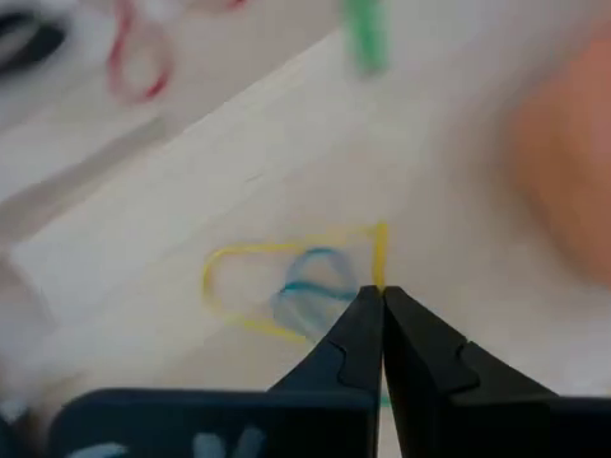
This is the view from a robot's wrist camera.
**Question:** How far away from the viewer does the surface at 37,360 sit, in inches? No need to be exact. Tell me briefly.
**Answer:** In camera coordinates, the surface at 37,360 has a depth of 9 inches.

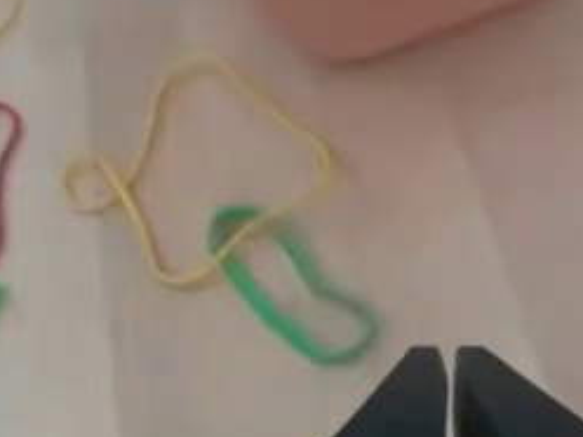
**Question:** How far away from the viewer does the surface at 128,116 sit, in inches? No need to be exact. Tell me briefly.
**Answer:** In camera coordinates, the surface at 128,116 has a depth of 13 inches.

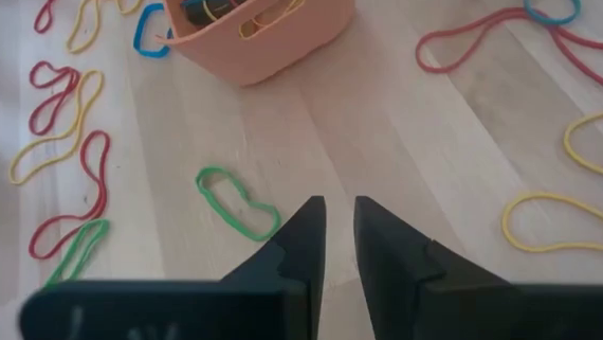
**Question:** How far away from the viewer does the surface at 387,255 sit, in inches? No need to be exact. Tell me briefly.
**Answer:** In camera coordinates, the surface at 387,255 has a depth of 3 inches.

